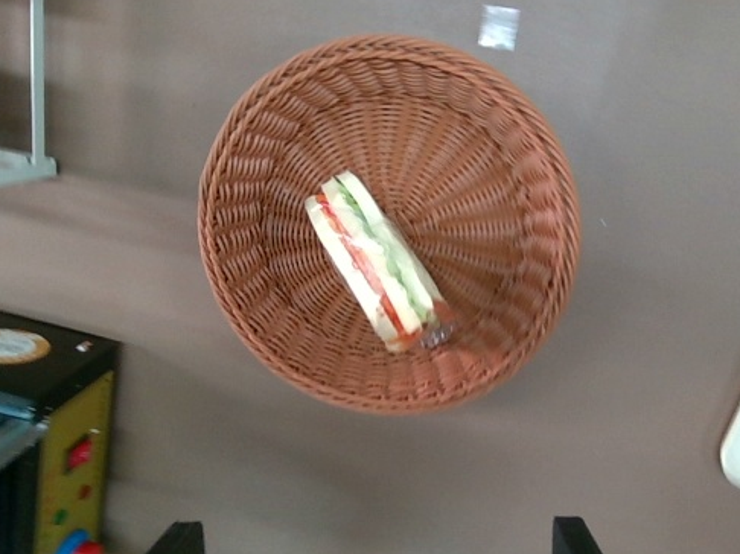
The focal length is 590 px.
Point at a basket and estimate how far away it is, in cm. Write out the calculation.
Pixel: (504, 151)
Edges: (198, 225), (579, 225)
Apparent size = 579 − 198 = 381 px
Physical size ≈ 29.1 cm
Distance = focal length × physical size ÷ apparent size = 590 × 29.1 ÷ 381 = 45.1 cm
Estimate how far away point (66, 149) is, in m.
0.503
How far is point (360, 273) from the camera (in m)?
0.422
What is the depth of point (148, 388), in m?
0.571
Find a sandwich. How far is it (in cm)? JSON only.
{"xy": [373, 262], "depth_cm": 42.0}
